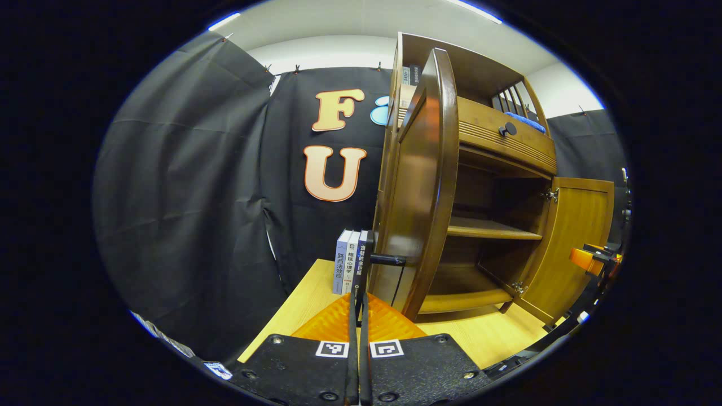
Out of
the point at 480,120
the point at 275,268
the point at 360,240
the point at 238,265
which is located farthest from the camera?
the point at 275,268

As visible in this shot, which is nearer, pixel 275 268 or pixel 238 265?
pixel 238 265

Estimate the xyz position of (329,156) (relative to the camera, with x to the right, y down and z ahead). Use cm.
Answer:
(-13.3, -25.4, 80.1)

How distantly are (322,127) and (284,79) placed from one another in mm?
529

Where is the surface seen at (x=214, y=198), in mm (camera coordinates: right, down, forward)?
(-644, -33, 625)

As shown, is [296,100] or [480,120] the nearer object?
[480,120]

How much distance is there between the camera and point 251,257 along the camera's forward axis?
806 millimetres

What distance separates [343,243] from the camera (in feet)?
1.81

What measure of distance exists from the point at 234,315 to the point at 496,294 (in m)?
1.21

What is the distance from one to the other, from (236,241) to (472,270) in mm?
1120

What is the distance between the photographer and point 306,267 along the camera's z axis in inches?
35.04

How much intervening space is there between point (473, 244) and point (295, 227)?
847 mm

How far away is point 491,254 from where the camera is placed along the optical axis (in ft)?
1.91

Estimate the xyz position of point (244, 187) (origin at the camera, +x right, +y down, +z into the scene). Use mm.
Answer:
(-573, -99, 782)

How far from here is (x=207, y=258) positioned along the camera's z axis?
1.911 ft

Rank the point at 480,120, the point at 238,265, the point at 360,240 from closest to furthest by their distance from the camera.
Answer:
the point at 480,120 < the point at 360,240 < the point at 238,265

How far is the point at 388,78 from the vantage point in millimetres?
743

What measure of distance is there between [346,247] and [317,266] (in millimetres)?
366

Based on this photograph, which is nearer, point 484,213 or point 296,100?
point 484,213

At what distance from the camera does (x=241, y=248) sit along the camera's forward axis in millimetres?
761

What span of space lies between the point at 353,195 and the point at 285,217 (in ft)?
1.21

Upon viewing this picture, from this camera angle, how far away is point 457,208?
0.63 metres

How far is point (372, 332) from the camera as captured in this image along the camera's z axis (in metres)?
0.07
